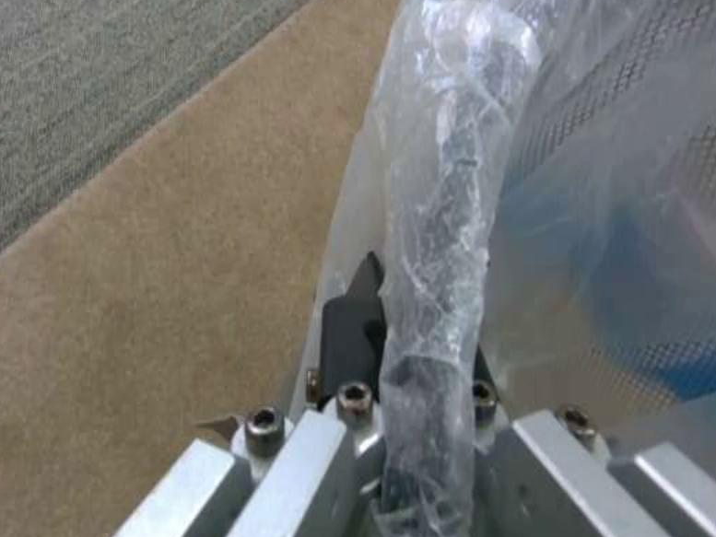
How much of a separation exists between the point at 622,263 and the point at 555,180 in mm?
51

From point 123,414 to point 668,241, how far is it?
15.38 inches

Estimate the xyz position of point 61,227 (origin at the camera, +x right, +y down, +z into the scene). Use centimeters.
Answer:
(-28.9, -3.1, 42.6)

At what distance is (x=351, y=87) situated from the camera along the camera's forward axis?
2.027ft

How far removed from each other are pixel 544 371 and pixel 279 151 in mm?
387

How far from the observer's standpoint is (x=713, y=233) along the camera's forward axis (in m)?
0.174

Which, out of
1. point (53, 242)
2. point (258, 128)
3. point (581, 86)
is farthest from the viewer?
point (258, 128)

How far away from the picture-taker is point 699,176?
0.167 m

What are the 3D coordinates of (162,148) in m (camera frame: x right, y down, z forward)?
(-0.218, -0.101, 0.496)

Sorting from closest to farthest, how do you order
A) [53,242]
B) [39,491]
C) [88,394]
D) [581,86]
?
[581,86] < [39,491] < [88,394] < [53,242]

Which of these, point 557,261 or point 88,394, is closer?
point 557,261

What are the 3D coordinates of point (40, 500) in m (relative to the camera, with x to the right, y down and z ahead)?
(-0.245, 0.134, 0.328)

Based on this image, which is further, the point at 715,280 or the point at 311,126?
the point at 311,126

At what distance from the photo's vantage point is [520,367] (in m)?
0.240

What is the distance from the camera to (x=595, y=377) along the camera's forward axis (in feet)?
0.728

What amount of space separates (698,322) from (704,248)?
26mm

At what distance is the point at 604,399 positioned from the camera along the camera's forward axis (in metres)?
0.221

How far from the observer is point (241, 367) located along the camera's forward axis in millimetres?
414

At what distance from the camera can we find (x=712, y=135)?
0.156 meters

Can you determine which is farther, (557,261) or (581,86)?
(557,261)

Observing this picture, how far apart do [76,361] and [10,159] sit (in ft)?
0.644

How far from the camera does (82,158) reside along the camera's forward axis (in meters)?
0.469

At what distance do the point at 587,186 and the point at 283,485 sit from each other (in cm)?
15.7
